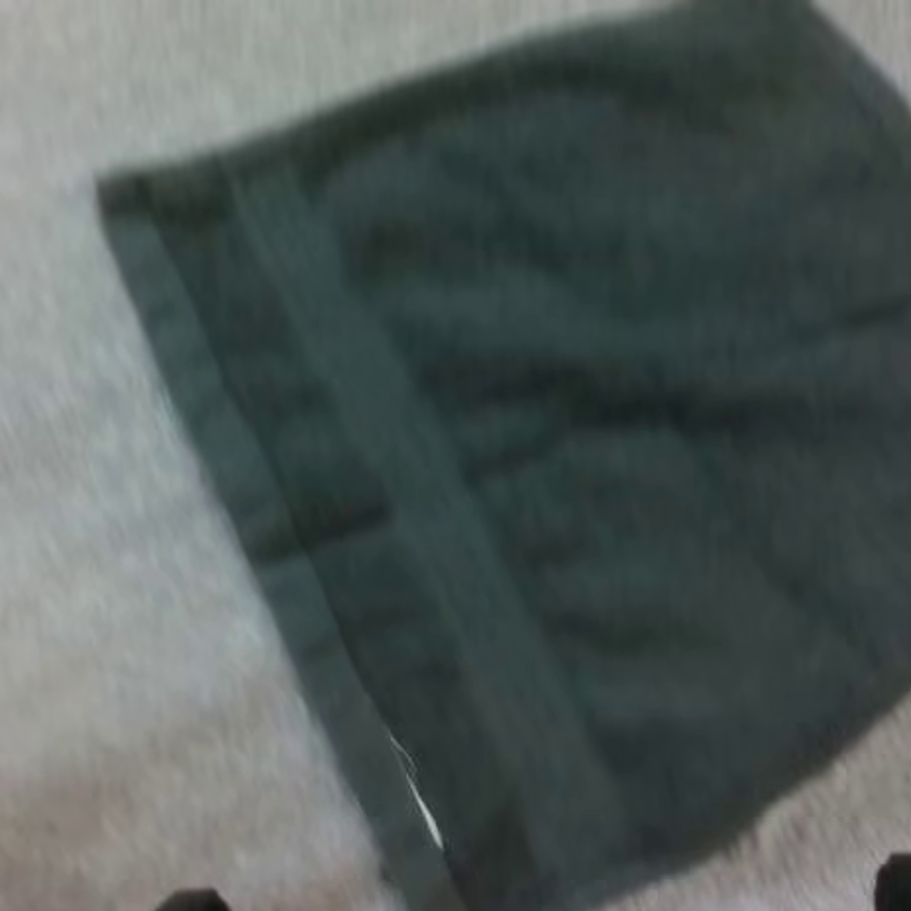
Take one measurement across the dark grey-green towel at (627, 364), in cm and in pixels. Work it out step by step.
Physical span ≈ 26.1 cm
Opposite edges: (489, 56), (810, 771)
Apparent span = √((810 - 489)² + (771 - 56)²) = 784 px
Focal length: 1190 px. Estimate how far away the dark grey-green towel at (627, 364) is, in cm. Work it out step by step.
Depth = focal length · physical span / apparent span = 1190 · 26.1 / 784 = 39.6 cm
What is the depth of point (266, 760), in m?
0.339
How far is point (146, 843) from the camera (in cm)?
32.8
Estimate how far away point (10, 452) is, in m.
0.358
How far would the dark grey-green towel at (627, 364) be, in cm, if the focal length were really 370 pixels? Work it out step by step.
Depth = focal length · physical span / apparent span = 370 · 26.1 / 784 = 12.3 cm
